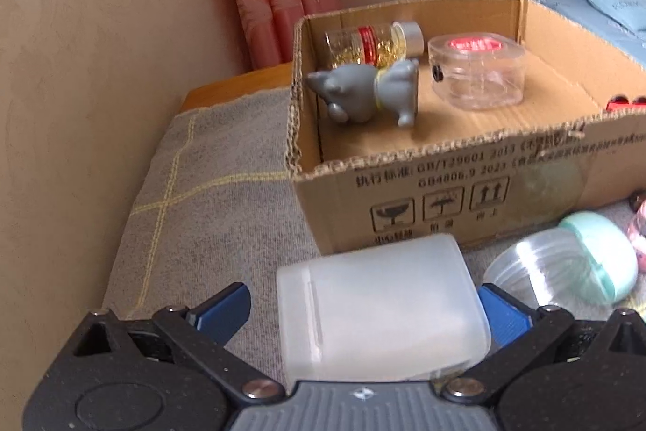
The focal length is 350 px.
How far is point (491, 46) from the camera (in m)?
0.245
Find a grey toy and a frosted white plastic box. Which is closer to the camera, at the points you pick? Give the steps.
Grey toy: pixel (352, 91), depth ≈ 22.1 cm
Frosted white plastic box: pixel (391, 312), depth ≈ 13.3 cm
Compare the depths: 13.3 < 22.1
Answer: frosted white plastic box
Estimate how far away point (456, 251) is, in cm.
14.8
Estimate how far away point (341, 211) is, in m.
0.152
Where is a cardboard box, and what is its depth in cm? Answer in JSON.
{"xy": [474, 175], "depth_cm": 14.9}
